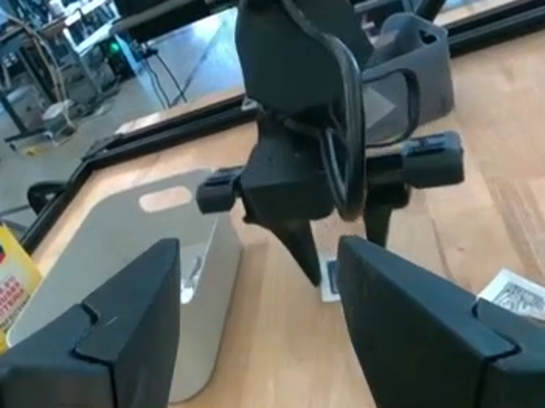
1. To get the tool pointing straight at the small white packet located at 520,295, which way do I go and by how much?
17.8 cm to the right, 12.1 cm down
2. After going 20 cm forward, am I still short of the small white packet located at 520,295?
no
